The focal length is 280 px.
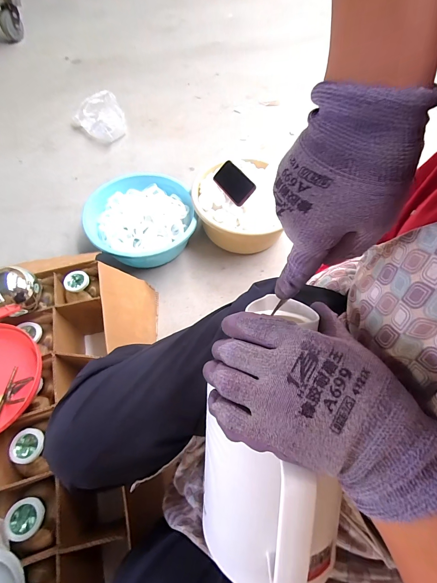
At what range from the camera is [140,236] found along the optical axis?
0.951 m

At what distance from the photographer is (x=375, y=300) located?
0.213 m

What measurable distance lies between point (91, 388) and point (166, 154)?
1.241 meters

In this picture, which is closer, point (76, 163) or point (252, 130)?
point (76, 163)

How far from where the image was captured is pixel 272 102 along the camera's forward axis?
1589mm

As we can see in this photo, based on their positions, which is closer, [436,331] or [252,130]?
[436,331]

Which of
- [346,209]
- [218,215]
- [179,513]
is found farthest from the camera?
[218,215]

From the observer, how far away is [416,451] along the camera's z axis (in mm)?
148

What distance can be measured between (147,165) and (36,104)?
0.801 metres

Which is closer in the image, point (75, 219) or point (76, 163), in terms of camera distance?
point (75, 219)

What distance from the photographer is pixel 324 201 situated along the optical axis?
162mm

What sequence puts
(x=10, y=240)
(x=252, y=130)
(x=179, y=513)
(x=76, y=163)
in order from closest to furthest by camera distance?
(x=179, y=513) < (x=10, y=240) < (x=76, y=163) < (x=252, y=130)

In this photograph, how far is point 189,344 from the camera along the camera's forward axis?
0.354m

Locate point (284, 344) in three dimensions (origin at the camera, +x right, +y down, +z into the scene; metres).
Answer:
(0.042, 0.034, 0.179)

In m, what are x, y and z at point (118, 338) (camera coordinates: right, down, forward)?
(-0.233, 0.110, 0.649)

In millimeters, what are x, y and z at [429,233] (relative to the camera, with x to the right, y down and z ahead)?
(134, -37, 176)

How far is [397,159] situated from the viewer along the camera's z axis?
142 millimetres

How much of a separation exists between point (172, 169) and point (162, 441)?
3.931 feet

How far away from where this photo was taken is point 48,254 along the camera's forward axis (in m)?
1.011

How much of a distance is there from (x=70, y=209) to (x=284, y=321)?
1.158 meters

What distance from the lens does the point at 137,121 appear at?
141.4 cm

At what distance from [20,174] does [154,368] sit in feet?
4.242

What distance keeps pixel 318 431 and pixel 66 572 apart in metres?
0.733
